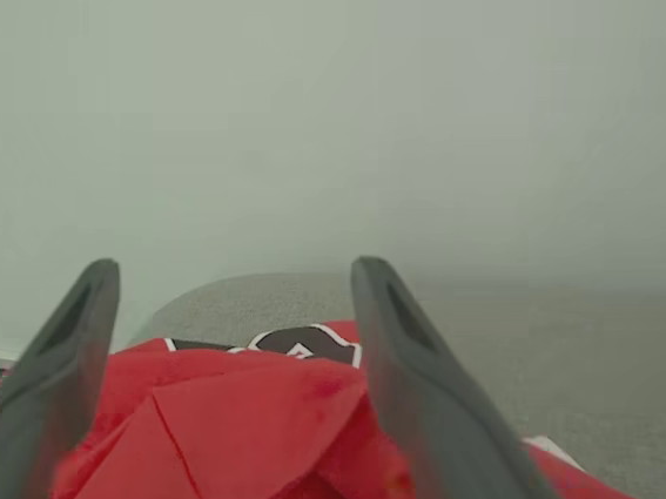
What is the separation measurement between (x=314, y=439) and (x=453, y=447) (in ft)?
0.295

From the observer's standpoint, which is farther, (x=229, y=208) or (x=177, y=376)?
(x=229, y=208)

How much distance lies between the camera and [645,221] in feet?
1.537

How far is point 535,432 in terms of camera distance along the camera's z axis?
26.5cm

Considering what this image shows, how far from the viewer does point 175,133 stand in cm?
49.9

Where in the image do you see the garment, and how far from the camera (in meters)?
[239,494], 0.147 meters

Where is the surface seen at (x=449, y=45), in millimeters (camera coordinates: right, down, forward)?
(82, -146, 426)

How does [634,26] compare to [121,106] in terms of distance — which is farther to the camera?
[121,106]

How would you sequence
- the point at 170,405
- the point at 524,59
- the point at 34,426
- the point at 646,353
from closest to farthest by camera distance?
the point at 34,426
the point at 170,405
the point at 646,353
the point at 524,59

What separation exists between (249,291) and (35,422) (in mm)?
334

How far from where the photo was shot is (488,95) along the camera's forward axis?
44.0cm

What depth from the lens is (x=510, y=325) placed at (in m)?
0.331

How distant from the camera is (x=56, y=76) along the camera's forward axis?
1.607ft

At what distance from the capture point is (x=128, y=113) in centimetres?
49.7

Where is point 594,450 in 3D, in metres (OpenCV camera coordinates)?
(0.108, 0.084, 0.254)

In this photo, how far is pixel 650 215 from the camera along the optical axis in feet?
1.529

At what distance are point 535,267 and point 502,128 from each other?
125 millimetres

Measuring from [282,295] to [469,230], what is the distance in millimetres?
186
